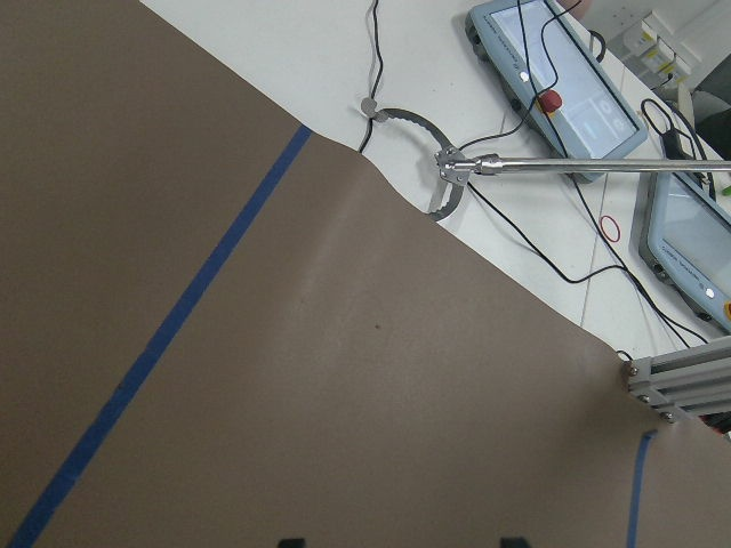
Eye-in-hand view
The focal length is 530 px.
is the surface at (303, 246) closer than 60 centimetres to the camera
Yep.
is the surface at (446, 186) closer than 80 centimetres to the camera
Yep.
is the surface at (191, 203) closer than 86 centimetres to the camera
Yep.
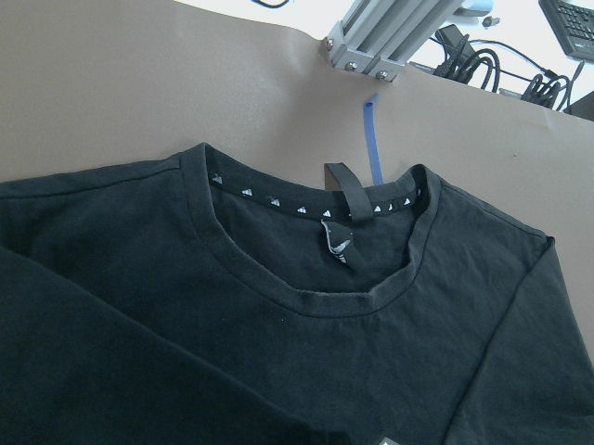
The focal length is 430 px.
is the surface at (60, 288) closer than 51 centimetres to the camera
Yep.
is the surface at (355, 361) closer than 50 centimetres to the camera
Yep.
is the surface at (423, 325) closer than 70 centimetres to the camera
Yep.
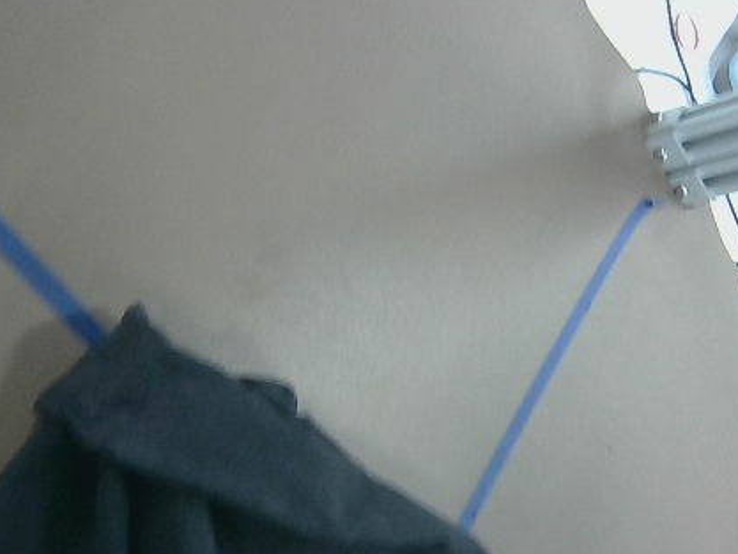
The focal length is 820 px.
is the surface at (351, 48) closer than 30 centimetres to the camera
Nope.
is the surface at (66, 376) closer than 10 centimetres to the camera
Nope.
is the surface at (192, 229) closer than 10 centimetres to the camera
Nope.
